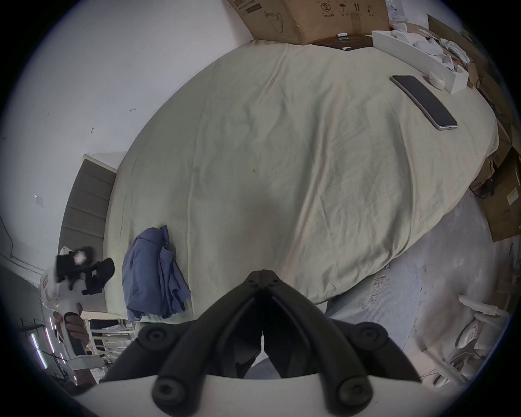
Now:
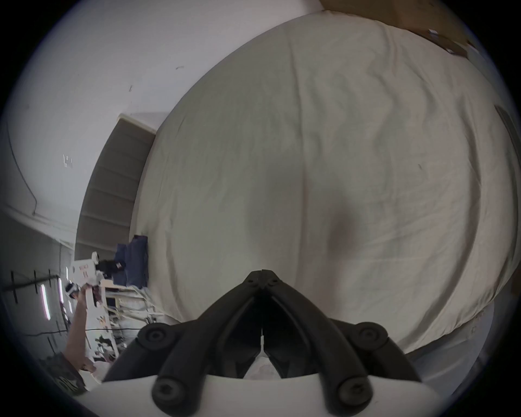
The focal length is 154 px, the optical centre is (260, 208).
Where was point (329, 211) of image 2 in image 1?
[200, 214]
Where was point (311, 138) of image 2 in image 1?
[196, 172]
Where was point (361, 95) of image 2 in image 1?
[229, 131]
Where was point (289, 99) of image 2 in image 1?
[192, 144]
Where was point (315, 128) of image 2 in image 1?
[199, 164]
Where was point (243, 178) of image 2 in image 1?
[165, 205]
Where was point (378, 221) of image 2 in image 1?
[223, 214]
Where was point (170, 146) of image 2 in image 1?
[127, 185]
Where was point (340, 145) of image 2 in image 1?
[208, 173]
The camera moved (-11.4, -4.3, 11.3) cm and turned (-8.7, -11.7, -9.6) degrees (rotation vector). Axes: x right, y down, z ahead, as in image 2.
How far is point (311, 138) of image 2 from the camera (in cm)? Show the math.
Same point in image 1: (196, 172)
Lens distortion: too large to triangulate
Estimated depth ~ 17.3 cm
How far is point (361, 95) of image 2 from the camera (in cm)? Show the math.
Same point in image 1: (229, 131)
Lens distortion: too large to triangulate
Estimated depth ~ 14.2 cm
